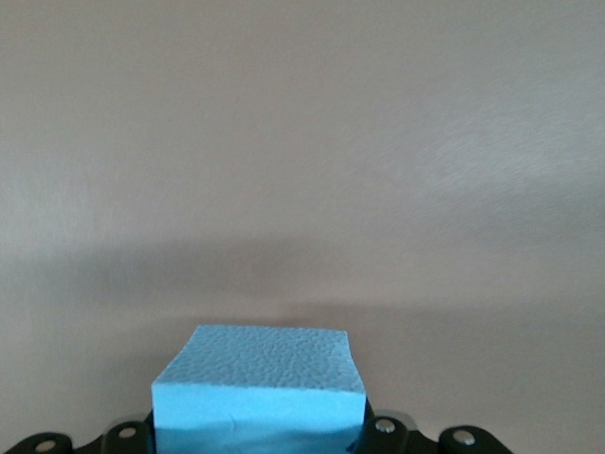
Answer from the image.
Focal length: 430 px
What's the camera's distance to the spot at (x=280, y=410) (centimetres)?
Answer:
10.9
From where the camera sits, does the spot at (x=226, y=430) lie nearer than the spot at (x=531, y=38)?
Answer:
yes
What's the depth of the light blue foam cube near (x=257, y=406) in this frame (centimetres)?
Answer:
10.9
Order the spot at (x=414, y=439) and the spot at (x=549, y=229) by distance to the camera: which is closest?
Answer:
spot at (x=414, y=439)
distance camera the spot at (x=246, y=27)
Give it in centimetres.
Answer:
21.6
